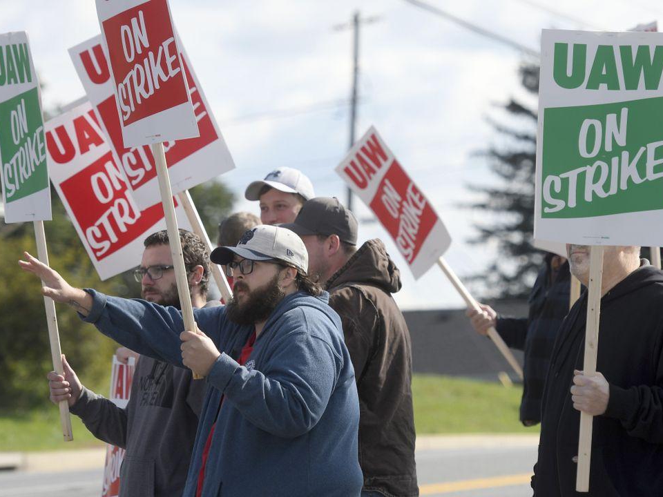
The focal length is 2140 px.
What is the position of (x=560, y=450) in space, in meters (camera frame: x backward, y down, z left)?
(-7.28, 0.69, -0.78)

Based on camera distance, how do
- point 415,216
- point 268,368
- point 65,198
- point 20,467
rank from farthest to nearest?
point 20,467 → point 415,216 → point 65,198 → point 268,368

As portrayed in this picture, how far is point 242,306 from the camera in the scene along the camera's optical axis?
7.20 meters

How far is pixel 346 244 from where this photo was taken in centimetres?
909

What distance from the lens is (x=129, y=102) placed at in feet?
25.5

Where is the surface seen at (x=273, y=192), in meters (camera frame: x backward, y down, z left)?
(-11.22, -0.29, 0.30)

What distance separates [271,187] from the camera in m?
11.2

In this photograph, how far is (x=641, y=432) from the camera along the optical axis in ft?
22.2

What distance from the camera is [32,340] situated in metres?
33.3

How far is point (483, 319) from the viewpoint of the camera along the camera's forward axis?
39.0 ft

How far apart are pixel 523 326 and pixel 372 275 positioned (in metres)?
4.10

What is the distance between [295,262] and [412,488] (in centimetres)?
164

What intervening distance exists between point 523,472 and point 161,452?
1537 centimetres

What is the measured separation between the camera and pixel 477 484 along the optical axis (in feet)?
68.9

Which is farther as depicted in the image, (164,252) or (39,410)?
(39,410)

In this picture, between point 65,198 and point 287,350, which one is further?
point 65,198

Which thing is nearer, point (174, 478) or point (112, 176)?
point (174, 478)

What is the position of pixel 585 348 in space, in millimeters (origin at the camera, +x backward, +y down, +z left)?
(-6860, 321, -818)

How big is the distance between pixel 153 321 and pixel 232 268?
0.54 meters

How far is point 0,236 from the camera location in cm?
3680

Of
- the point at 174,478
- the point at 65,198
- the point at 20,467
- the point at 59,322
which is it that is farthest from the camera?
the point at 59,322

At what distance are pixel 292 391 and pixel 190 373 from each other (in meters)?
1.60

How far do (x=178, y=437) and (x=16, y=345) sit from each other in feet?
84.4
